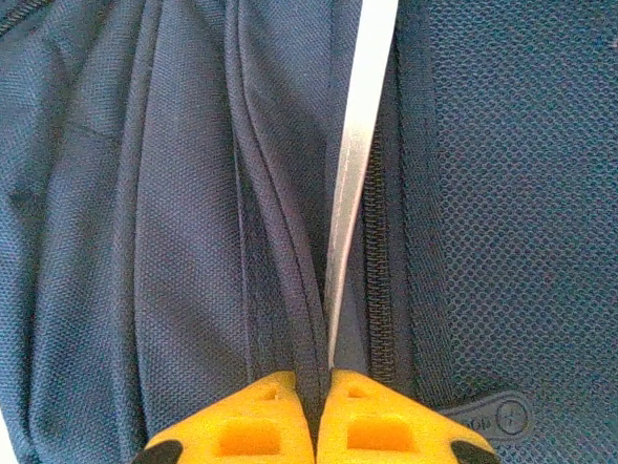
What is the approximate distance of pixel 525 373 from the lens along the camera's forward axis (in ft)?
0.302

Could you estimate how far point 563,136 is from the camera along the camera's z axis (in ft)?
0.322

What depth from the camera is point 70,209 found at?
111 millimetres

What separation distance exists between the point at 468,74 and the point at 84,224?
0.105 m

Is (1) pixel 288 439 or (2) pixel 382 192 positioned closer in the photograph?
(1) pixel 288 439

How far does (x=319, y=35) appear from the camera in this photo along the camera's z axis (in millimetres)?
107

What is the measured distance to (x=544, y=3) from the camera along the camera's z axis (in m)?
0.102

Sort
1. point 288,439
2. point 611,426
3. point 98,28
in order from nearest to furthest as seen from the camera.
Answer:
point 288,439 → point 611,426 → point 98,28

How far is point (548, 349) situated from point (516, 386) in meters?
0.011

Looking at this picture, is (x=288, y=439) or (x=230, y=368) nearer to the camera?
(x=288, y=439)

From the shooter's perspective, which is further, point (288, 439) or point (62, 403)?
point (62, 403)

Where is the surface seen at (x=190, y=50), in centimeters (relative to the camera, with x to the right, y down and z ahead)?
(-3.2, -4.8, 11.1)

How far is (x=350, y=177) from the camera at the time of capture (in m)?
0.090

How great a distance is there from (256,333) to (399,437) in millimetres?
41

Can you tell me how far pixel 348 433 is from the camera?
6.7cm

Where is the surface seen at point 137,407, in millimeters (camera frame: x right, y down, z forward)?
(-41, 42, 98)

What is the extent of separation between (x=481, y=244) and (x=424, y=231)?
0.013 metres

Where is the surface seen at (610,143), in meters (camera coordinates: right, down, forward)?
(0.071, -0.021, 0.098)

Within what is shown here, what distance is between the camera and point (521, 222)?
0.096m

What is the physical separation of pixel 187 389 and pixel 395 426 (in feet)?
0.165

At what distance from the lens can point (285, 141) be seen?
0.103m

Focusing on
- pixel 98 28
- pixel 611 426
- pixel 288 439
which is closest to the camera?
pixel 288 439

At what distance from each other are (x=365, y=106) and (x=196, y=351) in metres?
0.068
